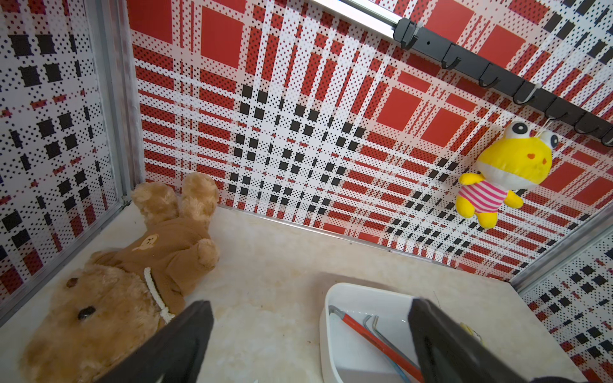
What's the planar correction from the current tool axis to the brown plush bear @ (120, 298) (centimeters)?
Left 21.7 cm, down 12.9 cm.
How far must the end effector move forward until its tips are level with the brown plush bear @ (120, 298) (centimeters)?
10.4 cm.
